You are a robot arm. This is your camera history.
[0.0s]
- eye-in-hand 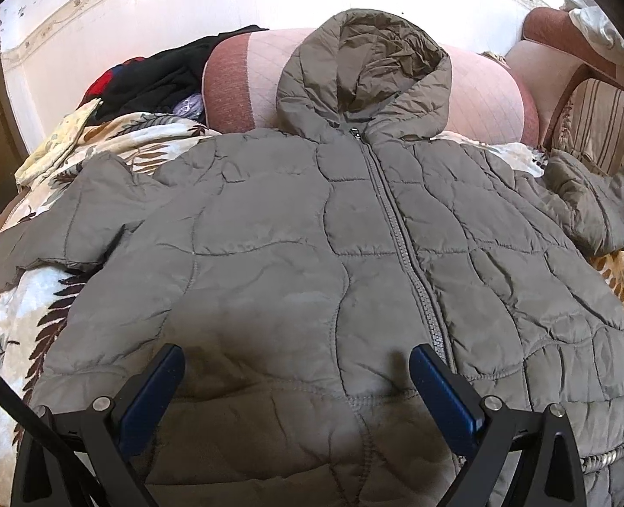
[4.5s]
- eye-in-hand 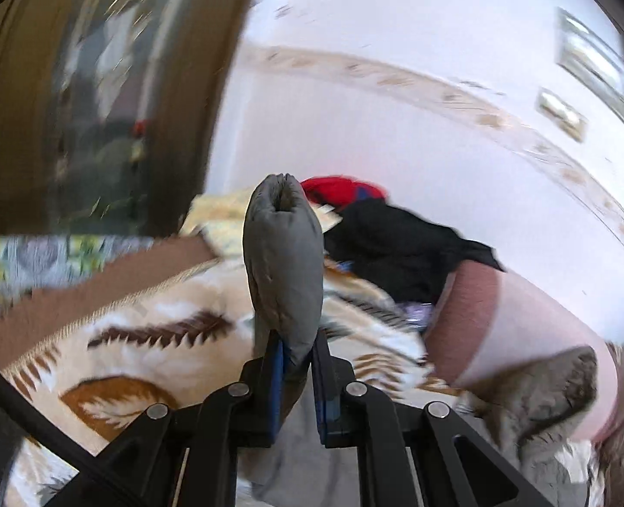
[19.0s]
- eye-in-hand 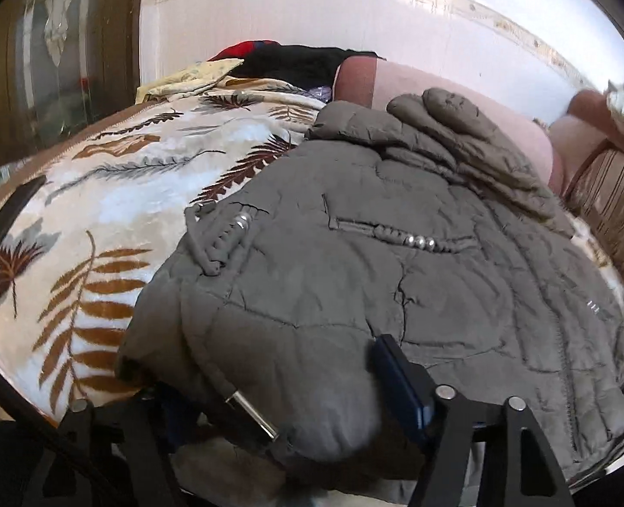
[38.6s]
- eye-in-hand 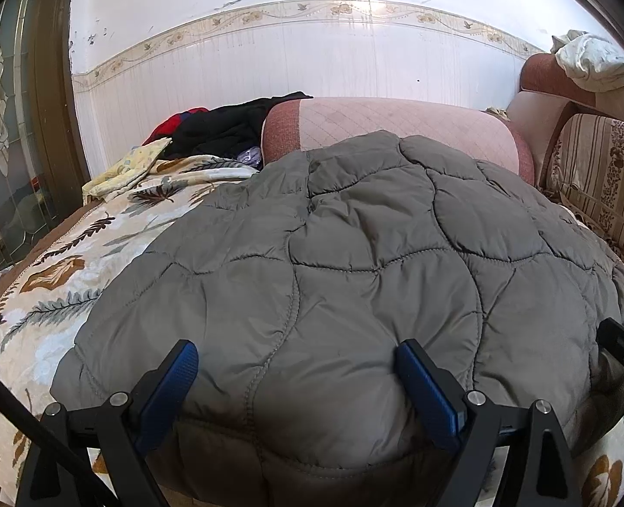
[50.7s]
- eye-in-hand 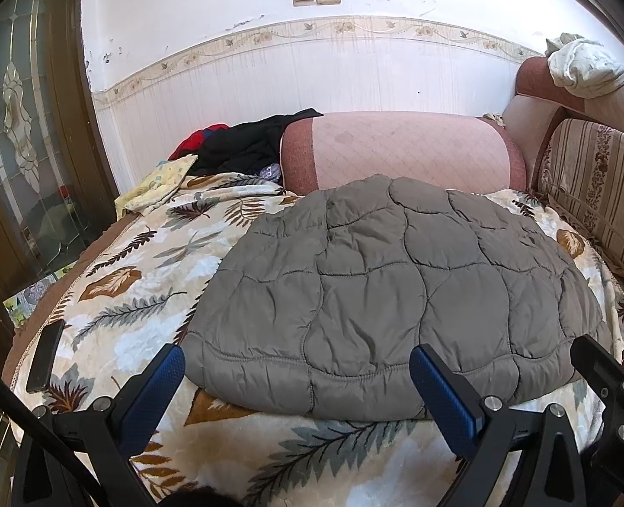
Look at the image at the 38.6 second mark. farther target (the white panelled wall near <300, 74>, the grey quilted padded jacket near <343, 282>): the white panelled wall
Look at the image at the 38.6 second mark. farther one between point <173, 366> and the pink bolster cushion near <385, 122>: the pink bolster cushion near <385, 122>
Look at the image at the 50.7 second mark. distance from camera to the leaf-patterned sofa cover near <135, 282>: 0.432 m
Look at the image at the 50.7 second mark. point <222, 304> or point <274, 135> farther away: point <274, 135>
